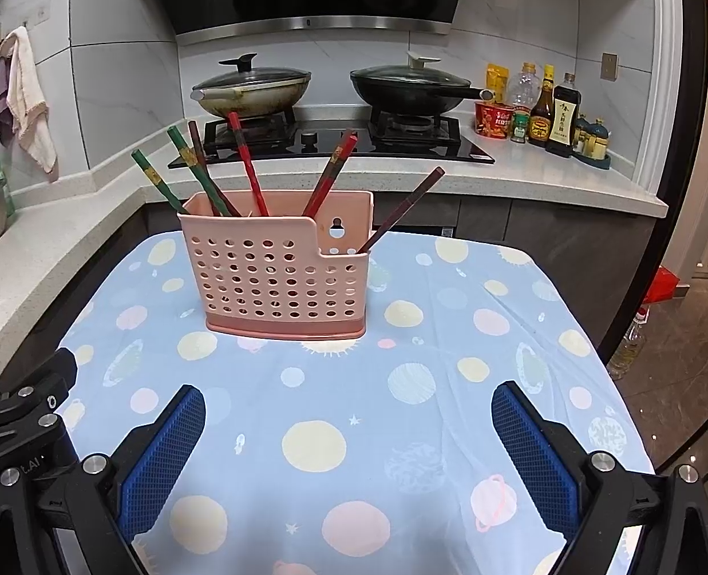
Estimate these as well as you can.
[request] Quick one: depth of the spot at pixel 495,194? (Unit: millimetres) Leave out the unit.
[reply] 673
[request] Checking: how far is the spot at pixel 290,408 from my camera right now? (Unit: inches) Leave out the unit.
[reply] 12.1
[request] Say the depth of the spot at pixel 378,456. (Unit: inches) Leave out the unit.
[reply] 10.6
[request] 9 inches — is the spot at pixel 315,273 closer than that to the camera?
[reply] No
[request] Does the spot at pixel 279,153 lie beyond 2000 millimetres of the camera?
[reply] No
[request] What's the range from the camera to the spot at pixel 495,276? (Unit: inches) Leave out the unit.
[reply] 19.0
